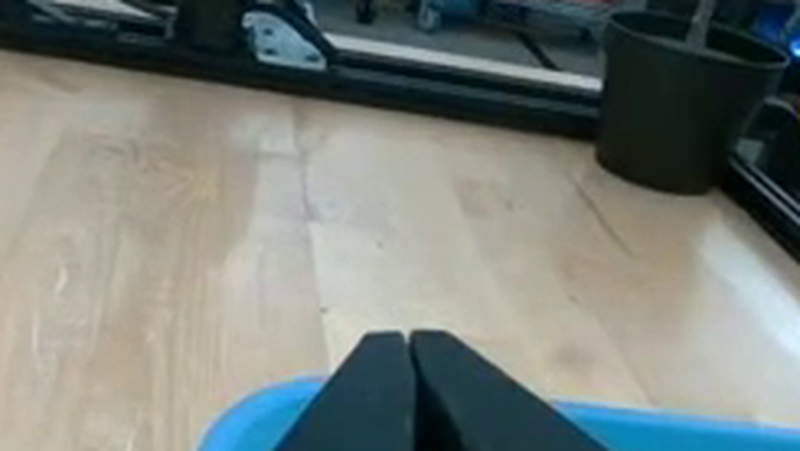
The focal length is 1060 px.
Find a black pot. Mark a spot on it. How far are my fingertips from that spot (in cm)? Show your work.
Where the fingertips would meet: pixel (399, 372), depth ≈ 10.9 cm
Black pot: pixel (680, 93), depth ≈ 64.9 cm
Forward = object depth - fingertip depth = 64.9 - 10.9 = 54.0 cm
Right of the fingertips ≈ 22.5 cm
Down from the fingertips ≈ -7.9 cm
Straight-line distance = √(forward² + right² + down²) = √(54.0² + 22.5² + (-7.9)²) = 59.0 cm
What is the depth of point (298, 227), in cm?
53.0
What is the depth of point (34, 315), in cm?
41.4
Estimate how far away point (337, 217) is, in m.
0.551
